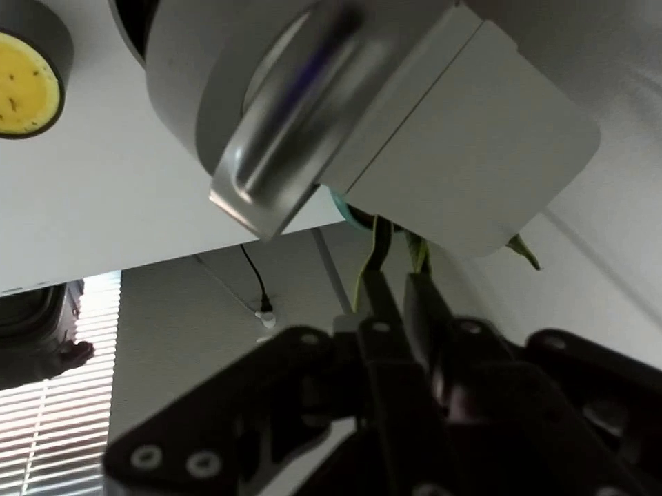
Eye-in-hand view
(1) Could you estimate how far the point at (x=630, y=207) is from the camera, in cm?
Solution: Approx. 60.4 centimeters
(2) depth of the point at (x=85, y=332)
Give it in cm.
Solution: Approx. 111.3 centimeters
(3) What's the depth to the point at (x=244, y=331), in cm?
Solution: Approx. 107.5 centimeters
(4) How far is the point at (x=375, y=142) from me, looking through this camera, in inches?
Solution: Approx. 10.0 inches
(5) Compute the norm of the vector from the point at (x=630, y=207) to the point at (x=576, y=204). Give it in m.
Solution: Approx. 0.091 meters
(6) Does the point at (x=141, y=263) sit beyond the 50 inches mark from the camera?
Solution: No
